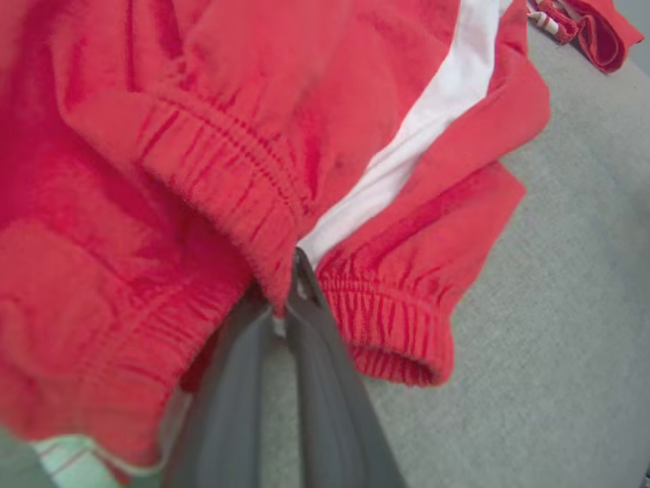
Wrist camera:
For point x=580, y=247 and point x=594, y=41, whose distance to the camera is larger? point x=594, y=41
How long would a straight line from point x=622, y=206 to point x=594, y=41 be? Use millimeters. 162
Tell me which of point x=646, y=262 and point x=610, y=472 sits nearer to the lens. point x=610, y=472
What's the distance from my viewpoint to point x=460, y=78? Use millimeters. 181
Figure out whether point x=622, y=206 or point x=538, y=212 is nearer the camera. point x=538, y=212
